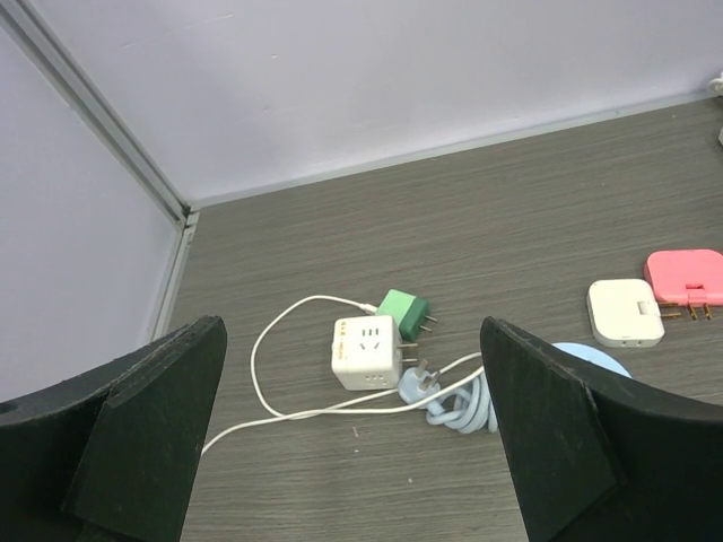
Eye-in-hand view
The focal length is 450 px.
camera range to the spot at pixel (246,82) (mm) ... 570
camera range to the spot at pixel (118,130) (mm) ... 598
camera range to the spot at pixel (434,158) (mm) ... 616
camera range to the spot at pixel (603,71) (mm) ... 566
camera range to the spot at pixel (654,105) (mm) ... 572
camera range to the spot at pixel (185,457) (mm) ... 116
